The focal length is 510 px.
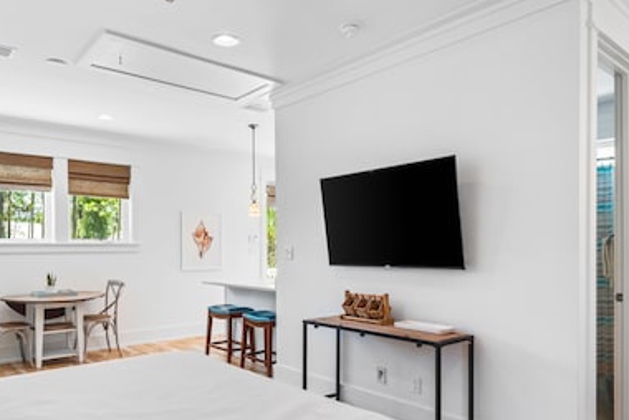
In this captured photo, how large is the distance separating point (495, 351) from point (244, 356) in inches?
112

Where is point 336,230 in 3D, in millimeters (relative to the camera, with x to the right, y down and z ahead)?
(161, 162, 3790)

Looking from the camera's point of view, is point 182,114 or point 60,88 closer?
point 60,88

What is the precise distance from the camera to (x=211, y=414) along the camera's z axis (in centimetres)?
161

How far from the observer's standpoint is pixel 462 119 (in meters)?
3.17

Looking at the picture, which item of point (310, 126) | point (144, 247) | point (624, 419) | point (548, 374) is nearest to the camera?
point (548, 374)

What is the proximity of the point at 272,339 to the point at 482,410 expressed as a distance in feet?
7.77

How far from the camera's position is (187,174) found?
275 inches

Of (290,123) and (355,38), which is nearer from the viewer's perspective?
(355,38)

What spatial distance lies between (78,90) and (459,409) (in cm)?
400

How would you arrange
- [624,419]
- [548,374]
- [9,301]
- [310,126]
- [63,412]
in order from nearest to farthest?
[63,412], [548,374], [624,419], [310,126], [9,301]

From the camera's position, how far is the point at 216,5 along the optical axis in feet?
9.80

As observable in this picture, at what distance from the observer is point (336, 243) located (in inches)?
150

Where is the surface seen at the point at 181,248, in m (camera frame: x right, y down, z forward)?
(-1.83, 0.54, 6.86)

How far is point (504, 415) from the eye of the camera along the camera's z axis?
2866mm

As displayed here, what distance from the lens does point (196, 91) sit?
15.0ft

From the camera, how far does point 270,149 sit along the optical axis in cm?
751

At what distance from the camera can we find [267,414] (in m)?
1.61

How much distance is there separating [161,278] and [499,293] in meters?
4.85

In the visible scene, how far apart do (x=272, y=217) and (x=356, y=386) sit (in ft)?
15.3

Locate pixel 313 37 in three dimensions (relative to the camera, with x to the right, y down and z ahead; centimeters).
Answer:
(-1, -113, 345)

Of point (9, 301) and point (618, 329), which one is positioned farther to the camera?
point (9, 301)

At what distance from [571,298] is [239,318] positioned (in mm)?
3493
